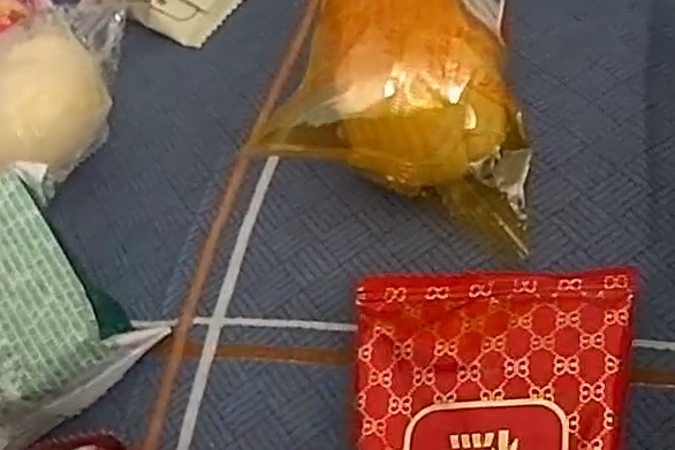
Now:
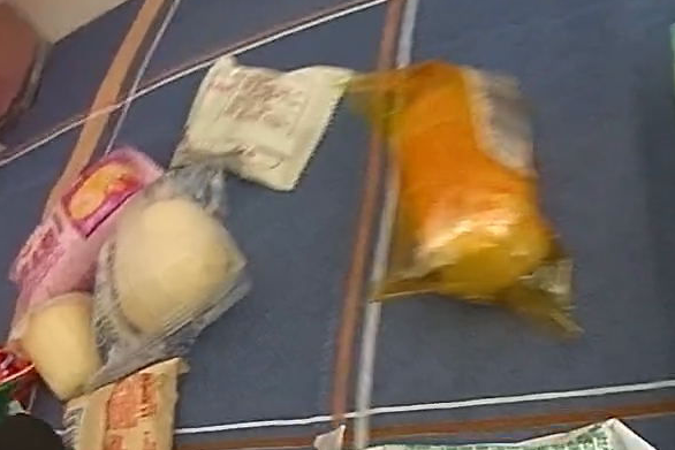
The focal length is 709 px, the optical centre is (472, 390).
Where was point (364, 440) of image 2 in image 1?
[210, 358]
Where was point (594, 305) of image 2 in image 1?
[556, 224]
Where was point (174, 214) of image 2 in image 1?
[48, 46]
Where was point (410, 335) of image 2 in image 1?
[301, 226]
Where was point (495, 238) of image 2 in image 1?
[439, 98]
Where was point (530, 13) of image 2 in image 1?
out of view
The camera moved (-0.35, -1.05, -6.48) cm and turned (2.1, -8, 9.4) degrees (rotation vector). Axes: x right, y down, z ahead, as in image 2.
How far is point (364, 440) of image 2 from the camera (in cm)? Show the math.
Same point in image 1: (210, 358)
Lens distortion: too large to triangulate
Depth by eye ~ 23.7 cm
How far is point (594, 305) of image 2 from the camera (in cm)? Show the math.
Same point in image 1: (556, 224)
Lens distortion: small
Without the rotation = (556, 224) rotated by (-2.1, 8, -9.4) degrees = (630, 228)
Parallax in y = 228 - 305 = -77 px
Pixels from centre = 228 - 390 = -162 px
Depth = (focal length * move down - pixels from centre * move ahead) / parallax = (709 * (-1.05) - (-162) * (-6.48)) / (-77) = (-744.45 - 1049.76) / (-77) = -1794.21 / (-77) = 23.3 cm
